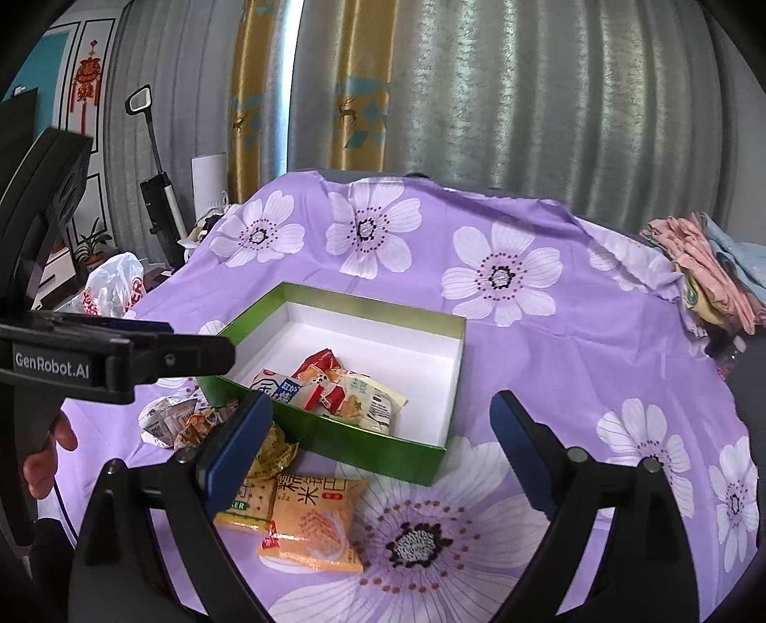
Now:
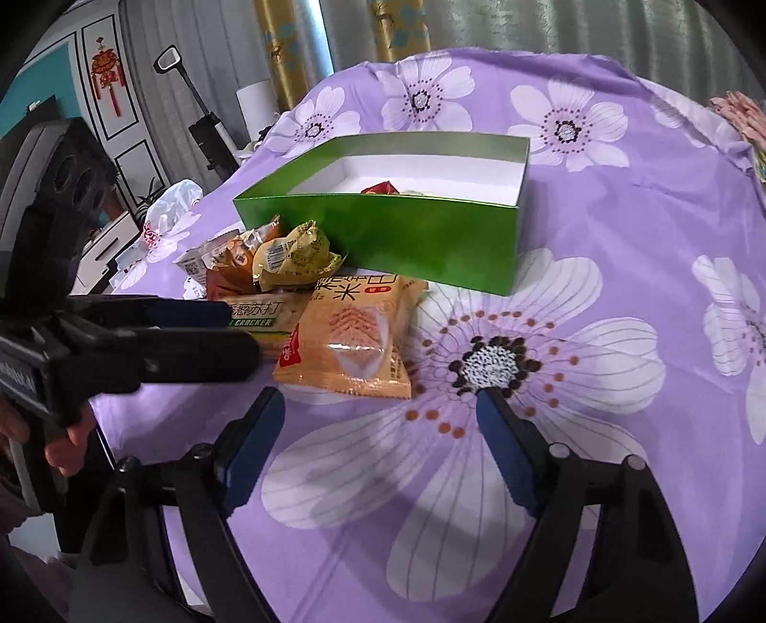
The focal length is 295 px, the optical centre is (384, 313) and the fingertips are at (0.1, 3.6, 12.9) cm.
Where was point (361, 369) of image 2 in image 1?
[326, 557]
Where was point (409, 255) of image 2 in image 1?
[351, 448]
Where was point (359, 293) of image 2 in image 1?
[318, 498]
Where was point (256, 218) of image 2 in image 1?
[216, 396]
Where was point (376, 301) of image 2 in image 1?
[332, 508]
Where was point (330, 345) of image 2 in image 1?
[302, 541]
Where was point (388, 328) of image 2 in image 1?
[344, 531]
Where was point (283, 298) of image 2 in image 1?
[249, 482]
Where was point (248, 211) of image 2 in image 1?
[208, 387]
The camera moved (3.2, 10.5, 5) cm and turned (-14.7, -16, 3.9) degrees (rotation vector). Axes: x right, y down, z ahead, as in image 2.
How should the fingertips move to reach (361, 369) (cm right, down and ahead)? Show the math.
Match in image 1: (326, 557)
Lens distortion: too large to triangulate
Depth by eye: about 15.4 cm
Right of the camera = (x - centre x) * depth / focal length = (361 - 384) * 15.4 / 295 = -1.2 cm
Down from the camera = (y - centre y) * depth / focal length = (369 - 313) * 15.4 / 295 = 2.9 cm
From the fingertips = (right, down, depth) - fingertips = (-1.2, 2.9, 15.4) - (0.1, 3.6, 12.9) = (-1.3, -0.7, 2.5) cm
Between the fingers? no
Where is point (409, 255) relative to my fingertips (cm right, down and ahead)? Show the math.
Match in image 1: (351, 448)
Lens distortion: too large to triangulate
Depth by eye: about 21.3 cm
Right of the camera = (x - centre x) * depth / focal length = (409 - 384) * 21.3 / 295 = 1.8 cm
Down from the camera = (y - centre y) * depth / focal length = (255 - 313) * 21.3 / 295 = -4.2 cm
From the fingertips = (right, down, depth) - fingertips = (1.8, -4.2, 21.3) - (0.1, 3.6, 12.9) = (1.7, -7.8, 8.4) cm
Between the fingers? no
